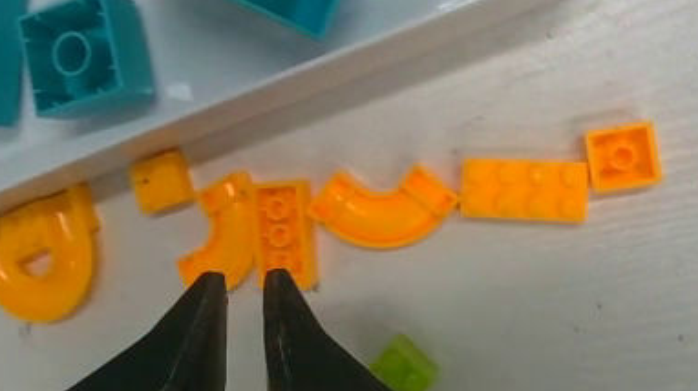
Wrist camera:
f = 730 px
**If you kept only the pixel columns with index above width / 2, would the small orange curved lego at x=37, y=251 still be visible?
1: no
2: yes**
1

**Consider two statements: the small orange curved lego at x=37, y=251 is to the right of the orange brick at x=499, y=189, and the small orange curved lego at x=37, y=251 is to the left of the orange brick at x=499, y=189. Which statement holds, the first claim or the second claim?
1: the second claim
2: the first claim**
1

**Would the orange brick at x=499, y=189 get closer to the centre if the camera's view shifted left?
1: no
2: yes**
1

